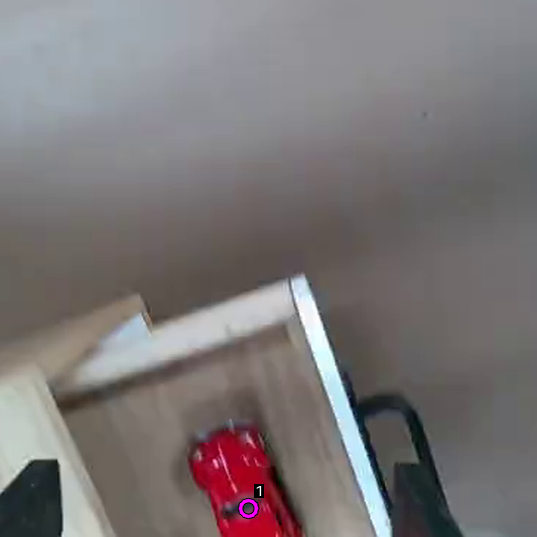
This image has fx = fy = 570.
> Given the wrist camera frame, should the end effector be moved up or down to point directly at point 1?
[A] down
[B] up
A
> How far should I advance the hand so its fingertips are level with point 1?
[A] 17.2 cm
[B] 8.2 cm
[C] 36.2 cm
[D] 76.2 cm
A
